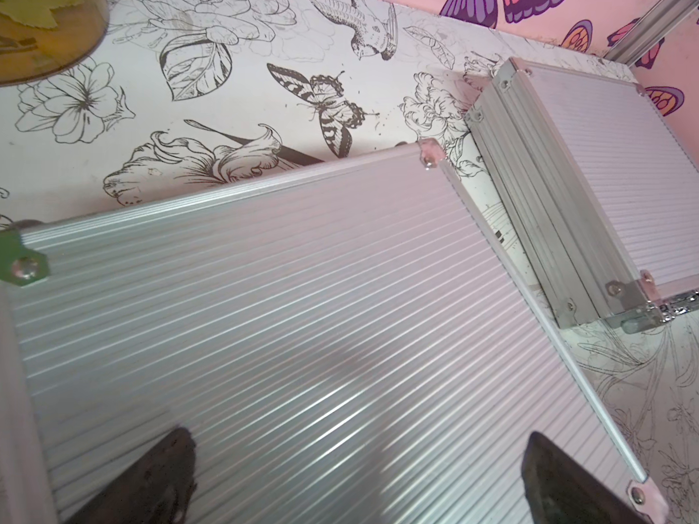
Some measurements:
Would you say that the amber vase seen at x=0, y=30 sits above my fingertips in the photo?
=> Yes.
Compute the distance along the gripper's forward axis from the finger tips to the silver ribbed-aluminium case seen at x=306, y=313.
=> 1.6 inches ahead.
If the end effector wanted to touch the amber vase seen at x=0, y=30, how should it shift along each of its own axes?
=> It's 7.4 inches to the left, 4.4 inches up and 5.7 inches forward.
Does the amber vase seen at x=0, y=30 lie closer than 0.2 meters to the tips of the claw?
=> no
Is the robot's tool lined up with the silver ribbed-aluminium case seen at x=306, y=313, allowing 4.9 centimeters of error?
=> yes
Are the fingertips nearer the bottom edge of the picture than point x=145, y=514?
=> No.
